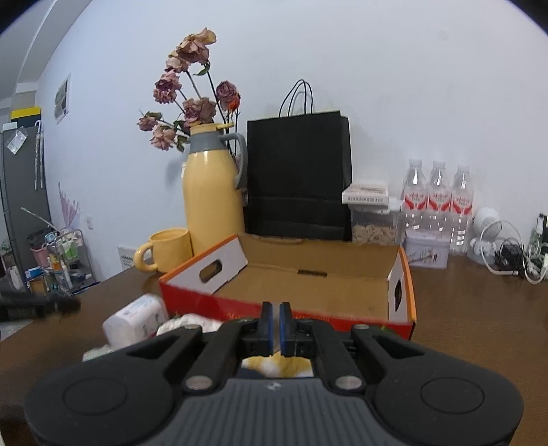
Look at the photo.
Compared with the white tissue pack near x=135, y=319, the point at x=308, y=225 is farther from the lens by 345 mm.
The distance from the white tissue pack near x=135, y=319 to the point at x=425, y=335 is 377 mm.
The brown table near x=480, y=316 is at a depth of 300 mm.
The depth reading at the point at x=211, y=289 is 435 mm.
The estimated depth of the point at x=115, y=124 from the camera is 995 mm.
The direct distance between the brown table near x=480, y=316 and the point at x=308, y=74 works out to 693 mm.
